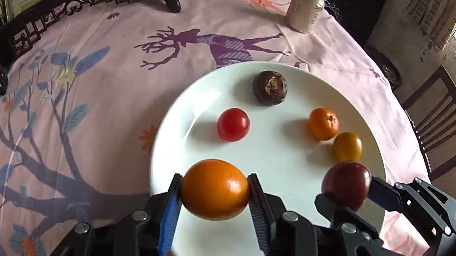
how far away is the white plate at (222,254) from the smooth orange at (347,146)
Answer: 16.5 cm
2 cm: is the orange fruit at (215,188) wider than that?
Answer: yes
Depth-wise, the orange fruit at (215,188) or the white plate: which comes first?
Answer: the orange fruit
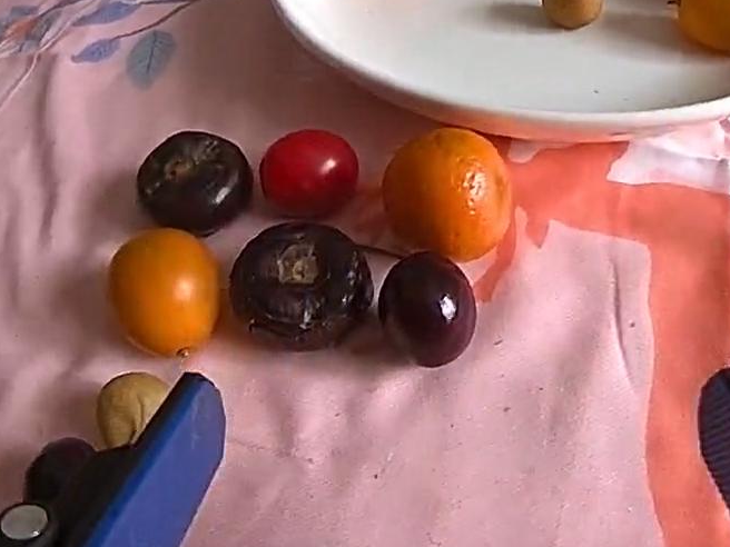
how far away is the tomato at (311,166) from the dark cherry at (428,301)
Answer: 6.7 cm
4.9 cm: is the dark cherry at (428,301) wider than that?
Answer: no
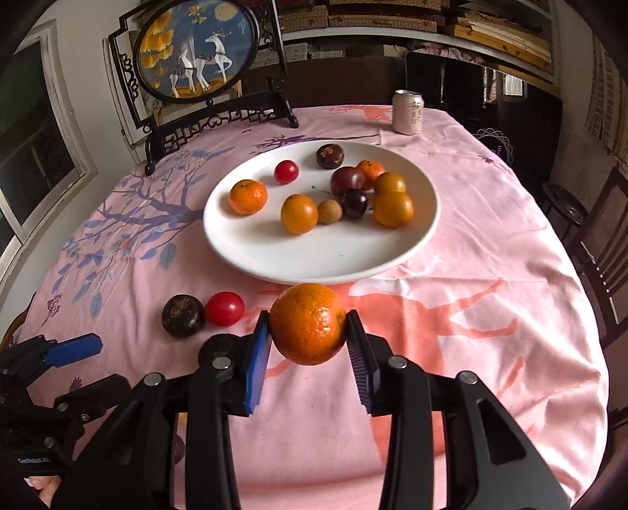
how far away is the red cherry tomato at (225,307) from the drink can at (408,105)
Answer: 46.4 cm
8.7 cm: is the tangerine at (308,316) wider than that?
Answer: no
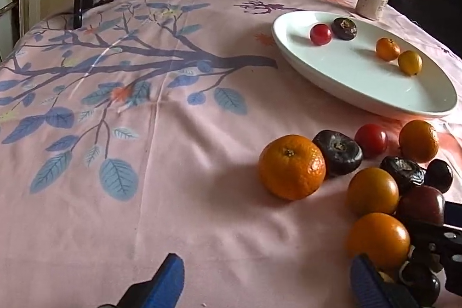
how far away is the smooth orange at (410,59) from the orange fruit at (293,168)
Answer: 29.1 cm
